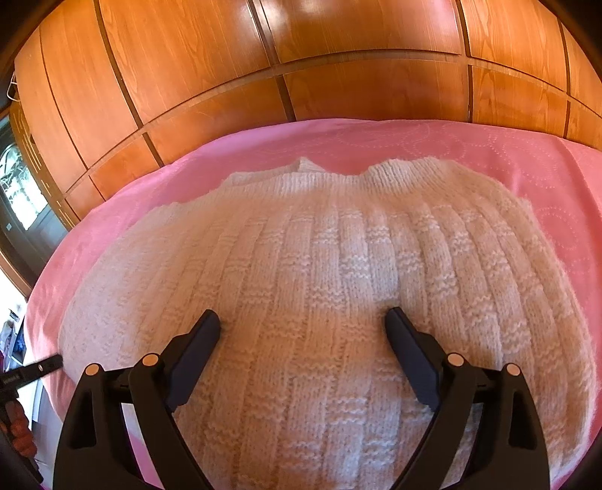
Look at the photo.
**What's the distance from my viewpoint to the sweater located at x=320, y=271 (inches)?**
5.0

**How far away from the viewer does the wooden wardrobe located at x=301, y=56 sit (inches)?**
12.8

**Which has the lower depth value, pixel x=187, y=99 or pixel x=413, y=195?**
pixel x=413, y=195

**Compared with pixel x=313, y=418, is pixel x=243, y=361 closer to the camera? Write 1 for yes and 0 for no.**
0

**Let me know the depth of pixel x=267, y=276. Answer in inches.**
5.1

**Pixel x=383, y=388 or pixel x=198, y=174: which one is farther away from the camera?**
pixel x=198, y=174

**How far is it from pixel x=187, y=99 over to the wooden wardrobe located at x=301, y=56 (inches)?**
10.6

